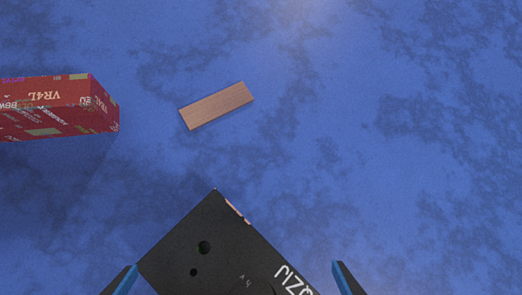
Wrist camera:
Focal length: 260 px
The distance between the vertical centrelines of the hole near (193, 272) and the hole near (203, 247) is 1.5 cm.
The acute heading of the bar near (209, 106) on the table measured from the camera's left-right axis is 31°.
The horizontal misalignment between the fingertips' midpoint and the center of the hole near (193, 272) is 2.5 cm.
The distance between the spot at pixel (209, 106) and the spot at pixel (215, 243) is 11.0 cm.
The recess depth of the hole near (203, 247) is 1.6 cm.
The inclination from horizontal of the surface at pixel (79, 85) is 0°.
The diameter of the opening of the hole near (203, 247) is 0.8 cm.
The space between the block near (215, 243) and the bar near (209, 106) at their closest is 5.5 cm.
